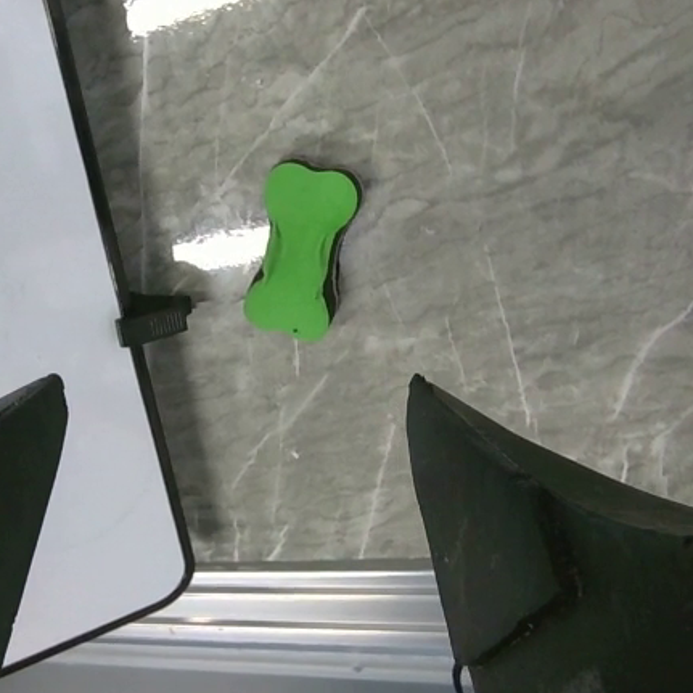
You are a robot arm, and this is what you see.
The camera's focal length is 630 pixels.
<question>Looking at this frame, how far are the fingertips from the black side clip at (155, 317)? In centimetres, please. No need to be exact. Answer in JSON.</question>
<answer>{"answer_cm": 13}</answer>
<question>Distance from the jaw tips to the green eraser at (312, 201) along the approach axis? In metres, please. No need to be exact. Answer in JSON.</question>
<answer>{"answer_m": 0.11}</answer>
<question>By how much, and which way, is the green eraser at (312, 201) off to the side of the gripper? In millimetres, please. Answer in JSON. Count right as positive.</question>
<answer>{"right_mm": 26}</answer>
